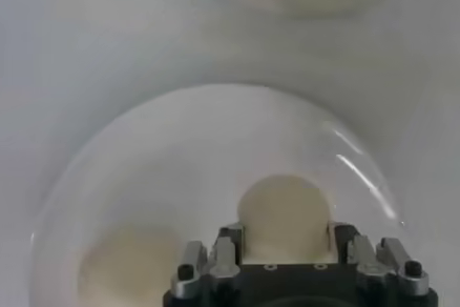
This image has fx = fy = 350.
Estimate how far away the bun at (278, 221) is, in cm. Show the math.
Actual size ~ 5.4 cm
Opposite edges: (243, 226), (329, 215)
Size in the image = sqrt((329 - 243)**2 + (226 - 215)**2) = 87 px
Distance from the camera = focal length * actual size / size in the image = 350 * 5.4 / 87 = 21.7 cm
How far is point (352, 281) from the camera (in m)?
0.15
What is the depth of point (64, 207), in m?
0.26
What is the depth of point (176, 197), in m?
0.28
